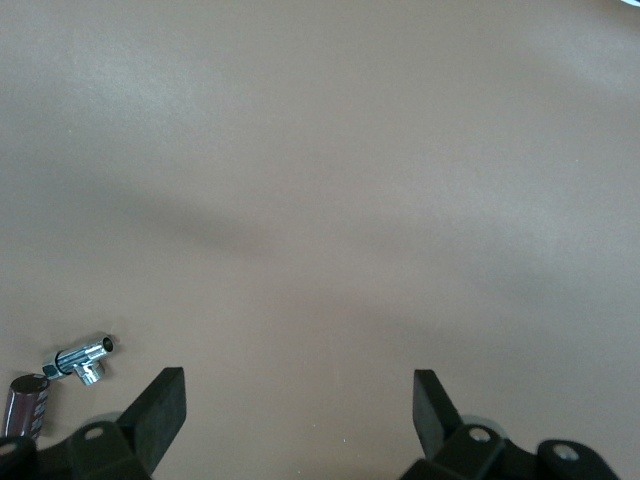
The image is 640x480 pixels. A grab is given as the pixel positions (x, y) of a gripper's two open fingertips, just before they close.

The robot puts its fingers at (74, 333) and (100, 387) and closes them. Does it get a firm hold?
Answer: Yes

